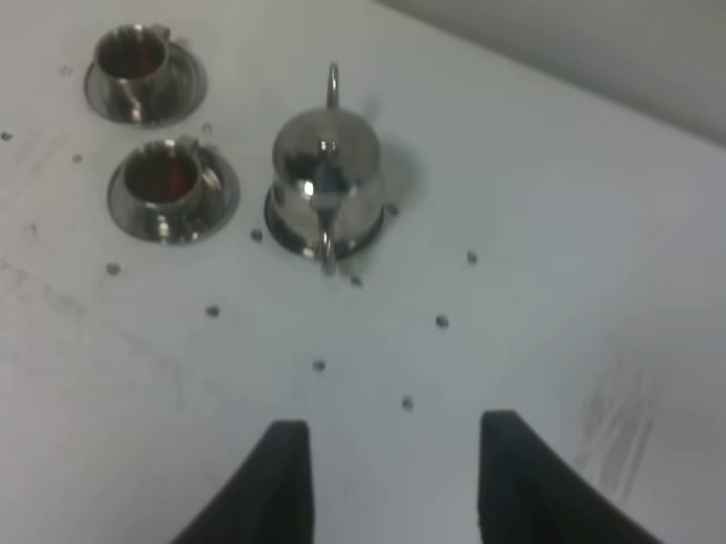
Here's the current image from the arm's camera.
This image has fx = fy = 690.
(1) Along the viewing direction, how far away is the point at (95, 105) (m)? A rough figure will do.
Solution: 0.57 m.
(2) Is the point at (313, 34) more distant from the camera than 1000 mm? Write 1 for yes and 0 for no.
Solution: 0
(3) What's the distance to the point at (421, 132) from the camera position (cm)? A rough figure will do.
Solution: 61 cm.
